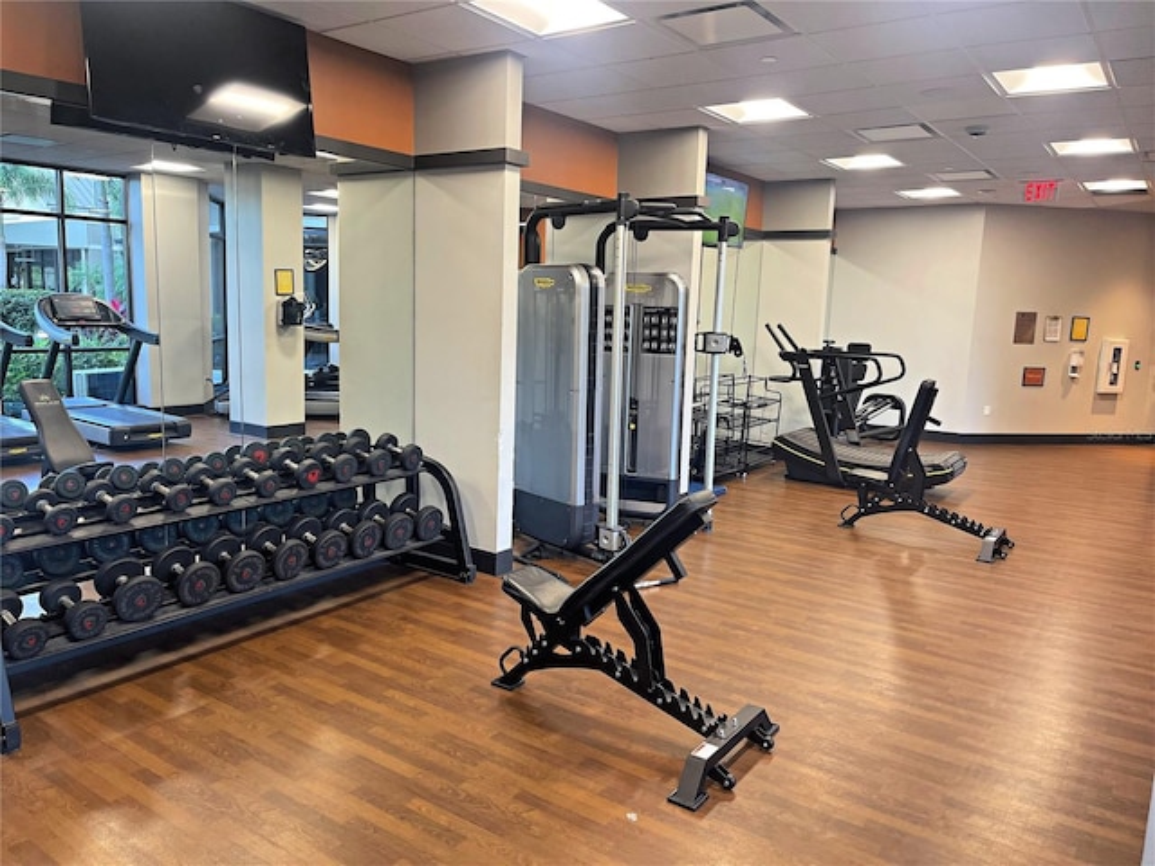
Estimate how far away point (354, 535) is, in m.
4.305
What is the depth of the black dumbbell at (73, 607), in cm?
319.1
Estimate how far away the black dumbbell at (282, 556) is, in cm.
396.5
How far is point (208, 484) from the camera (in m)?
3.766
